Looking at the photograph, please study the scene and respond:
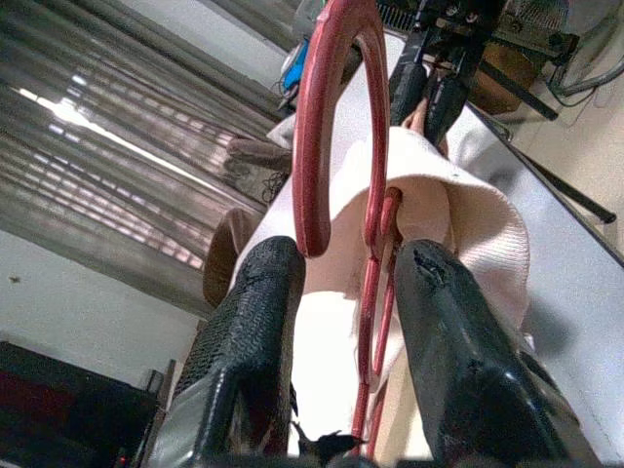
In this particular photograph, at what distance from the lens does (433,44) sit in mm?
244

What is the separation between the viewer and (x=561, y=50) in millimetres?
224

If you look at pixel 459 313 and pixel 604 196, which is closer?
pixel 459 313

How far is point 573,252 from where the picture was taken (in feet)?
0.734

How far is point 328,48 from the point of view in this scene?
73mm

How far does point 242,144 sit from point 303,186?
3.811 feet

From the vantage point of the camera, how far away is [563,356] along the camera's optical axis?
204mm

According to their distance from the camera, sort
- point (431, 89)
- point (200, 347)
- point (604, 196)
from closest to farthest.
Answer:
point (200, 347), point (431, 89), point (604, 196)

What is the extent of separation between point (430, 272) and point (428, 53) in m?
0.215

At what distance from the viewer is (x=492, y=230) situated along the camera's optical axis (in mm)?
161

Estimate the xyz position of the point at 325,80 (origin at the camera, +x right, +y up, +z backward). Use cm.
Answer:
(0.2, 2.7, -7.2)

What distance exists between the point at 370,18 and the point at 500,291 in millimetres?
114

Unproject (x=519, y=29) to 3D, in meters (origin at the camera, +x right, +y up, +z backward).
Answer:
(0.119, 0.118, -0.231)

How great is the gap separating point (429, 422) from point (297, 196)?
0.049 m

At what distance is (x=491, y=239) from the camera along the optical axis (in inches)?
6.37

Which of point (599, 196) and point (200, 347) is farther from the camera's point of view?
point (599, 196)

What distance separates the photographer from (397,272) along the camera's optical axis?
0.099 m
